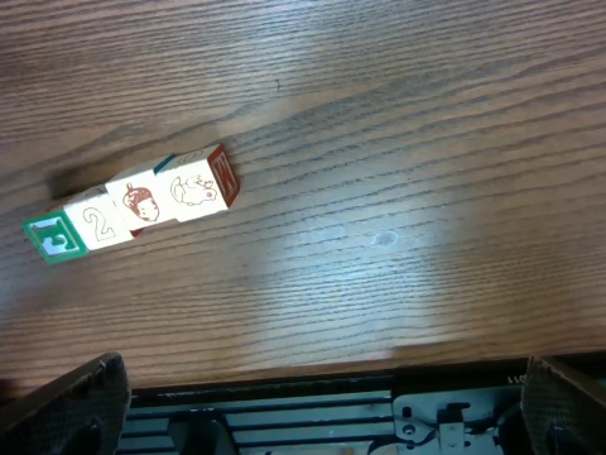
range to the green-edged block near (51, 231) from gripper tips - 211 mm.
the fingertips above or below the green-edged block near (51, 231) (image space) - Below.
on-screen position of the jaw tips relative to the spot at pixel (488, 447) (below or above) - Above.
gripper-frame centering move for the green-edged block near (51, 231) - 157 mm to the left, then 29 mm down.
